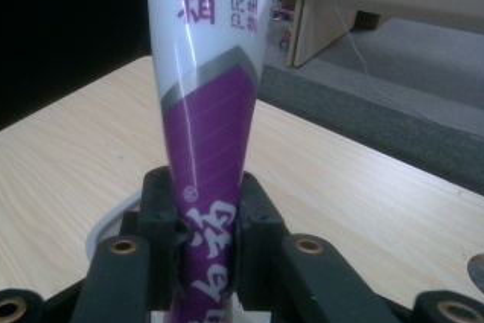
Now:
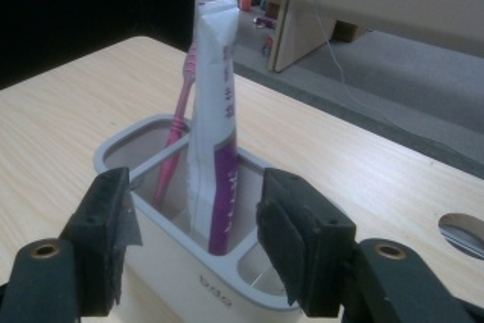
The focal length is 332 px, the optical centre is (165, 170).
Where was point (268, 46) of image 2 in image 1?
[286, 40]
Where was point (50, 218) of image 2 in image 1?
[60, 266]
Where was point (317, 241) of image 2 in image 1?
on the gripper
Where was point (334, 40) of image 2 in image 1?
[356, 29]
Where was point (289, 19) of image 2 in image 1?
[307, 12]
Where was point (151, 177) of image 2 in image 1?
hidden
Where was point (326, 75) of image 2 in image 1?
[348, 67]
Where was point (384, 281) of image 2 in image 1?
on the gripper
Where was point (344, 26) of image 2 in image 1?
[367, 14]
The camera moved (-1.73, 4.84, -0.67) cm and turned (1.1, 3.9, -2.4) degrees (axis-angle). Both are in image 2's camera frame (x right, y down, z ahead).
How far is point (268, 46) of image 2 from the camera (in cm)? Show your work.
In image 1: (286, 40)
Lens distortion: small
Corrected for the turn = (286, 40) rotated by (-1.1, -3.9, 2.4) degrees = (265, 55)
Parallax in y = 55 - 46 = 9 px, too small to triangulate
Estimated depth ≈ 187.7 cm
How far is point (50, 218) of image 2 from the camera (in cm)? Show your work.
In image 1: (60, 266)
Lens distortion: small
Corrected for the turn = (60, 266) rotated by (-1.1, -3.9, 2.4) degrees = (30, 270)
Parallax in y = 270 - 218 = 52 px
Pixels from centre = 270 - 170 = 100 px
Depth = (focal length * move down - pixels from centre * move ahead) / parallax = (332 * 4.84 - 100 * (-0.67)) / 52 = (1606.88 - (-67)) / 52 = 1673.88 / 52 = 32.2 cm
